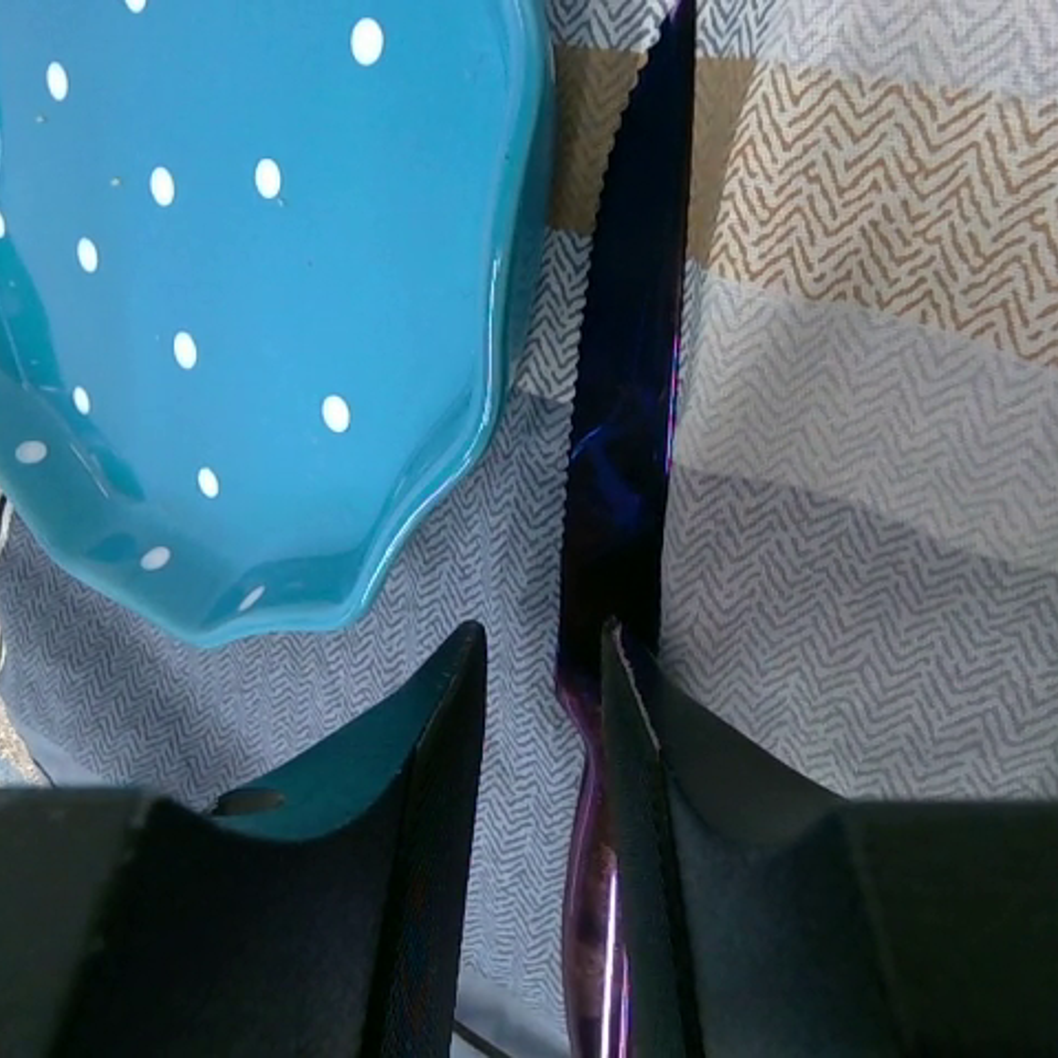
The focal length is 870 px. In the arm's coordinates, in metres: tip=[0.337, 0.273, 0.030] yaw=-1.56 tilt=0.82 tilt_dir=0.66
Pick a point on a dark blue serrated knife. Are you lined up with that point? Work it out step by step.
Dark blue serrated knife: pixel (624, 391)
Spot straight below the gripper: (593, 604)
Error right in the picture ≈ 0.007 m
Error up in the picture ≈ 0.041 m
Picture right, in the arm's axes = (cos(yaw), sin(yaw)) = (cos(-1.56), sin(-1.56)) = (0.011, -1.000)
Picture up, in the arm's axes = (-sin(yaw), cos(yaw)) = (1.000, 0.011)
Move = error right × picture right + error up × picture up = 0.007 × (0.011, -1.000) + 0.041 × (1.000, 0.011) = (0.041, -0.007) m
New position = tip + move = (0.337, 0.273) + (0.041, -0.007) = (0.378, 0.266) m
Length of the move = √(0.041² + (-0.007)²) = 0.042 m
Lined up (within 0.02 m)? 0.042 ≥ 0.02, so no
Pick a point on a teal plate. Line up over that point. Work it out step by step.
Teal plate: pixel (214, 243)
Spot straight below the gripper: (593, 604)
Error right in the picture ≈ -0.090 m
Error up in the picture ≈ 0.068 m
Picture right, in the arm's axes = (cos(yaw), sin(yaw)) = (cos(-1.56), sin(-1.56)) = (0.011, -1.000)
Picture up, in the arm's axes = (-sin(yaw), cos(yaw)) = (1.000, 0.011)
Move = error right × picture right + error up × picture up = -0.090 × (0.011, -1.000) + 0.068 × (1.000, 0.011) = (0.067, 0.091) m
New position = tip + move = (0.337, 0.273) + (0.067, 0.091) = (0.404, 0.364) m
Length of the move = √(0.067² + 0.091²) = 0.113 m
Lined up before moving (within 0.02 m)? 0.113 ≥ 0.02, so no
